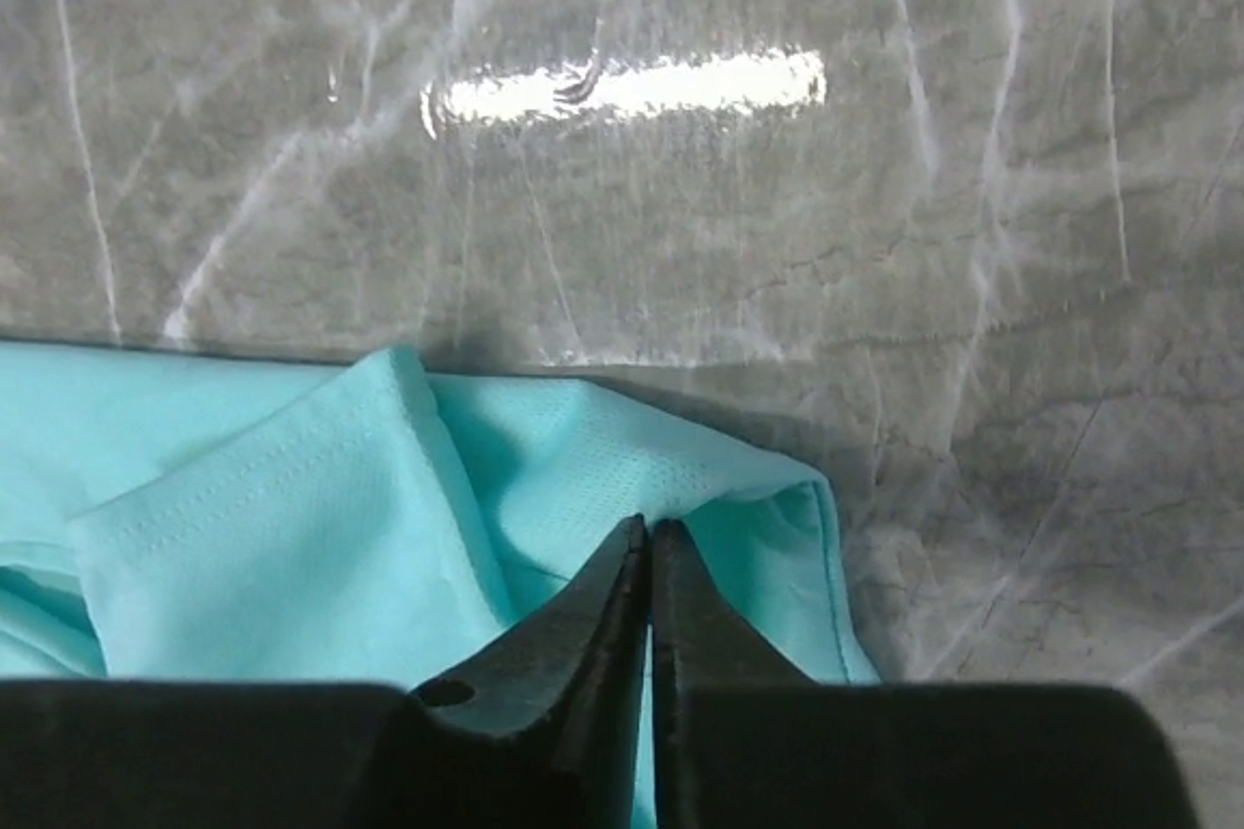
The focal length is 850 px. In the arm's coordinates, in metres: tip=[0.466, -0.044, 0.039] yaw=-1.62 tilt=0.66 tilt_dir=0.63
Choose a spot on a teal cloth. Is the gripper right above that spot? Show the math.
Teal cloth: at (194, 517)
Spot straight below the gripper: (707, 487)
Offset right in the picture: about -0.126 m
Offset up in the picture: about -0.023 m
Picture right, in the arm's axes = (cos(yaw), sin(yaw)) = (cos(-1.62), sin(-1.62)) = (-0.049, -0.999)
Picture up, in the arm's axes = (-sin(yaw), cos(yaw)) = (0.999, -0.049)
Move = offset right * picture right + offset up * picture up = -0.126 * (-0.049, -0.999) + (-0.023) * (0.999, -0.049) = (-0.017, 0.127) m
Target = tip + move = (0.466, -0.044) + (-0.017, 0.127) = (0.449, 0.083) m
Length of the move = sqrt((-0.017)^2 + 0.127^2) = 0.128 m
Lined up (within 0.02 m)? 0.128 >= 0.02, so no
